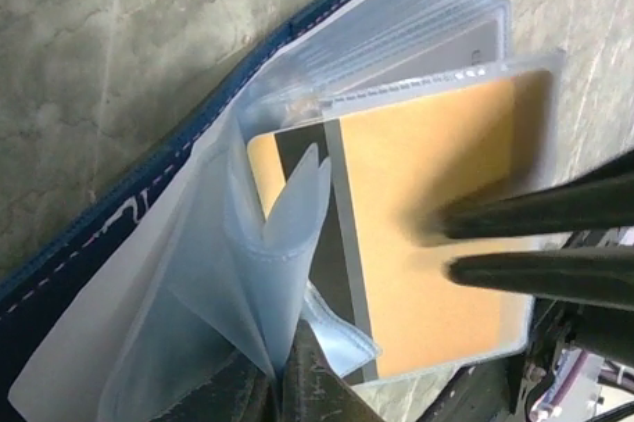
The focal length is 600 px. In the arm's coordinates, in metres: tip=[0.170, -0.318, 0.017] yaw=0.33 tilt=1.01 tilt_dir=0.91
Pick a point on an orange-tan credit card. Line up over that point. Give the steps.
Orange-tan credit card: at (416, 157)
Spot straight below the gripper: (262, 319)
Error right in the image ≈ 0.009 m
Error up in the image ≈ 0.045 m
Image right, in the arm's axes = (cos(yaw), sin(yaw)) = (cos(0.33), sin(0.33)) = (0.946, 0.324)
Image up, in the arm's axes = (-sin(yaw), cos(yaw)) = (-0.324, 0.946)
Move = error right × image right + error up × image up = 0.009 × (0.946, 0.324) + 0.045 × (-0.324, 0.946) = (-0.006, 0.045) m
Goal = tip + move = (0.170, -0.318) + (-0.006, 0.045) = (0.164, -0.273) m
Distance to move = √((-0.006)² + 0.045²) = 0.045 m
Already lined up (within 0.02 m)? 0.045 ≥ 0.02, so no
